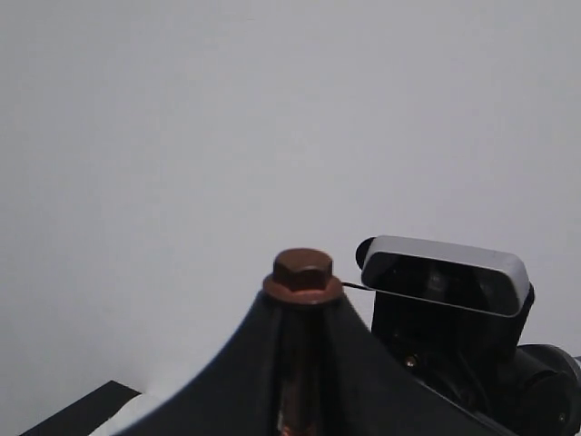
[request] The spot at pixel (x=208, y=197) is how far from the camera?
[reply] 713 millimeters, roughly.
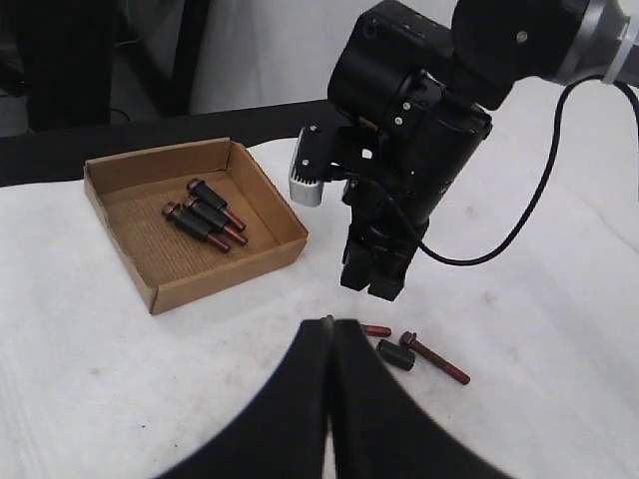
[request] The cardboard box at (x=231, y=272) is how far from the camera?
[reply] 435 millimeters, roughly.
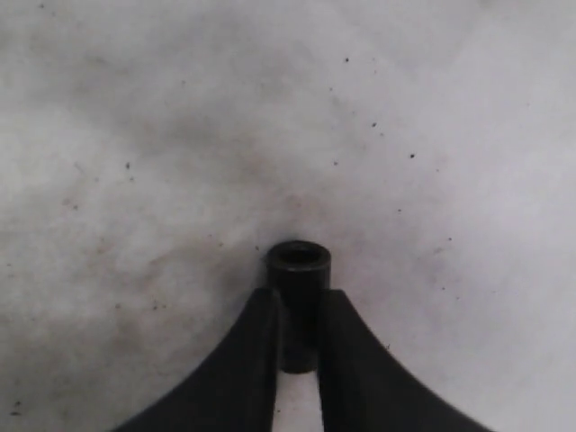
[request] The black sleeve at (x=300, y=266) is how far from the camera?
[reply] 110 millimeters, roughly.
